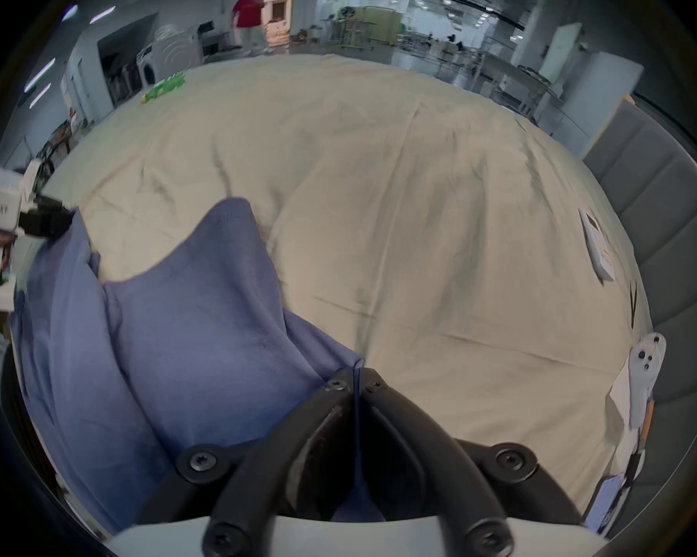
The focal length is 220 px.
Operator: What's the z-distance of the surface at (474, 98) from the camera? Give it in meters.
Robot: Approx. 0.390 m.
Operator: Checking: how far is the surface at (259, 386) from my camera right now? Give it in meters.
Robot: Approx. 0.103 m.
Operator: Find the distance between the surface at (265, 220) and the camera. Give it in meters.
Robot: Approx. 0.150 m.
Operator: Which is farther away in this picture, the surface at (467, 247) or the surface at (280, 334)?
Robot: The surface at (467, 247).
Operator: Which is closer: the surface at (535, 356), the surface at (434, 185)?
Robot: The surface at (535, 356).
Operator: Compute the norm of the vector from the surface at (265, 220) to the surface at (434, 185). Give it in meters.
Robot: Approx. 0.149 m.
